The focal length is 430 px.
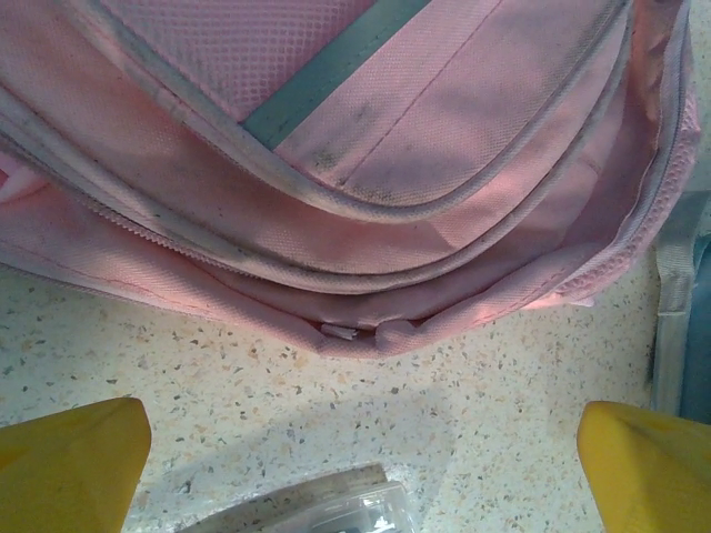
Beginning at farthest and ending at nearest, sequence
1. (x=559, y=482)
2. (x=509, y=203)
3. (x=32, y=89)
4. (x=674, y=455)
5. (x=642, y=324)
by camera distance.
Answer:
(x=642, y=324), (x=559, y=482), (x=509, y=203), (x=32, y=89), (x=674, y=455)

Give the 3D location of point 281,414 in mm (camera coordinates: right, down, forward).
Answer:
(-31, 62, 179)

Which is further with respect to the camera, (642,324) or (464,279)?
(642,324)

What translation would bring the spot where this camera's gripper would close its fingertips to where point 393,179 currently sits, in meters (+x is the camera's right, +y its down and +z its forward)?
(0.009, -0.058, 0.024)

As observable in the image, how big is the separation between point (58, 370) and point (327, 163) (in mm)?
122

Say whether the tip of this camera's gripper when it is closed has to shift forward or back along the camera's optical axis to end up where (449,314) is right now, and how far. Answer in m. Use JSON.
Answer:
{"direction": "forward", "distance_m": 0.048}

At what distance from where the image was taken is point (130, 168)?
0.105 m

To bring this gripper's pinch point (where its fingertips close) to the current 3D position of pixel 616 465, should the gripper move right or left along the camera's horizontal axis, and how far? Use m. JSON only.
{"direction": "right", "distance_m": 0.048}

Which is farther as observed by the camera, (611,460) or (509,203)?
(509,203)

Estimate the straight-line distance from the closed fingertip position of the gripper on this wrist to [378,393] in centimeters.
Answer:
10.7

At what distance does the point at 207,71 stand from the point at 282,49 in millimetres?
18

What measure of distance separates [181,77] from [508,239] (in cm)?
11.3

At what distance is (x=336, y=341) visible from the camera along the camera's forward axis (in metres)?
0.133

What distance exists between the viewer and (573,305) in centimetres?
24.9

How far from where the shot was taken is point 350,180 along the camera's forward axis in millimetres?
112

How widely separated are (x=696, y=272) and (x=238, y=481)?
0.917 ft

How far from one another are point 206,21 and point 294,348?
0.412 ft

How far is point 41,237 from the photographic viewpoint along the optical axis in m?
0.119

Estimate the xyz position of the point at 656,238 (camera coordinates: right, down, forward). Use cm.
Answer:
(20.0, -1.8, 28.4)

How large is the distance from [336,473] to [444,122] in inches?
5.88

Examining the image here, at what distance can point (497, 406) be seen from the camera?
0.222 meters

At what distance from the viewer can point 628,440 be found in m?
0.077

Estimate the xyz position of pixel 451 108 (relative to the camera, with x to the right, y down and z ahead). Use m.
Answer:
(0.026, -0.043, 0.118)

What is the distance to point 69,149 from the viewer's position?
0.101 meters

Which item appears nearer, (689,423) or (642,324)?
(689,423)

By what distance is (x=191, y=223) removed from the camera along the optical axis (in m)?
0.111

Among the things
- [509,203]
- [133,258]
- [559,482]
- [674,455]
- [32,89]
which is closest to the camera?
[674,455]
